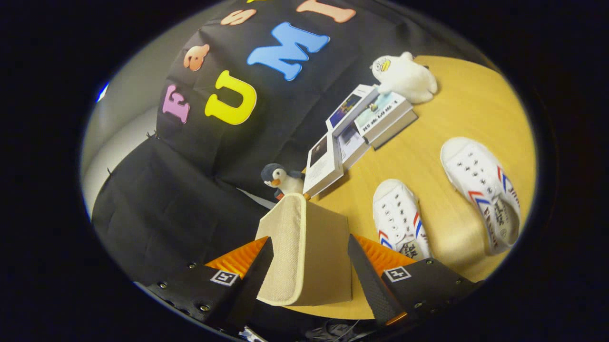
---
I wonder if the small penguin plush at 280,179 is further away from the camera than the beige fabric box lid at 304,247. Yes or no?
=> Yes
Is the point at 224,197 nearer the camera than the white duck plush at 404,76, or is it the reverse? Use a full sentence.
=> It looks like the white duck plush at 404,76 is nearer.
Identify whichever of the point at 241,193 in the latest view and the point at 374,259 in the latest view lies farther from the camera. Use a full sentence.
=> My answer is the point at 241,193 in the latest view.
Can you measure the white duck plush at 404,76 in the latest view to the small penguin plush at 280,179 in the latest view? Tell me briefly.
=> approx 58.5 cm
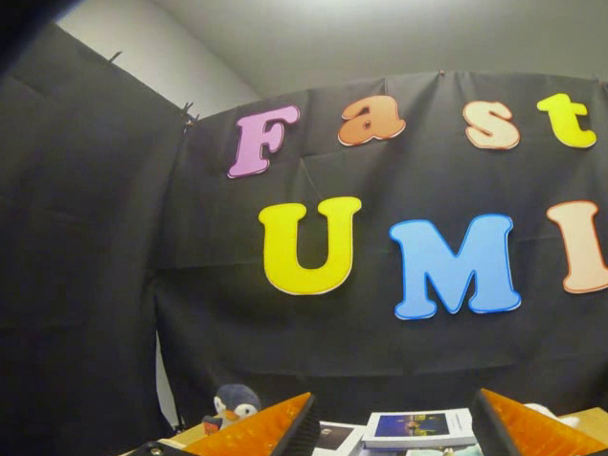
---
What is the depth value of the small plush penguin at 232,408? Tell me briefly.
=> Its depth is about 54.5 cm.
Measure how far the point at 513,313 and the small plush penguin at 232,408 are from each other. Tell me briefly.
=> Around 75.6 cm.
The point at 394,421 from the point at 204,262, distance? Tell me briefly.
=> I get 88.7 cm.
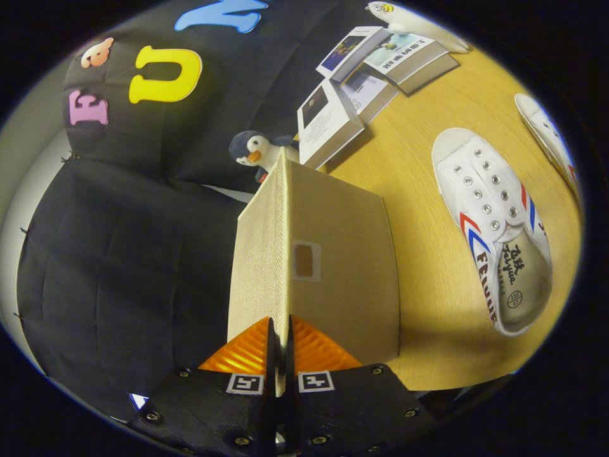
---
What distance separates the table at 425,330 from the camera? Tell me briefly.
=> Maybe 19.9 cm.
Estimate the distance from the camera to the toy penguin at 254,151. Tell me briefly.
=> Close to 46.4 cm.
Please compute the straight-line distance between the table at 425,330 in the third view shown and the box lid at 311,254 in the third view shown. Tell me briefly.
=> 19.3 cm or so.
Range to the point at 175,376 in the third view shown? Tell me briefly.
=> Approximately 5.3 cm.
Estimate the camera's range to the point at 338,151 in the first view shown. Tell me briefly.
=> Depth: 52.0 cm.
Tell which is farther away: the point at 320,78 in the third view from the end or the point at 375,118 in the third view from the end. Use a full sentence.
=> It's the point at 320,78 in the third view from the end.
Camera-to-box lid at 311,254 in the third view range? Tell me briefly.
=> It's roughly 17.7 cm from the lens.
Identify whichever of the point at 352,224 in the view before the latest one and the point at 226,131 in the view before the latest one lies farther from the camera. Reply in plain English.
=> The point at 226,131 in the view before the latest one, by depth.
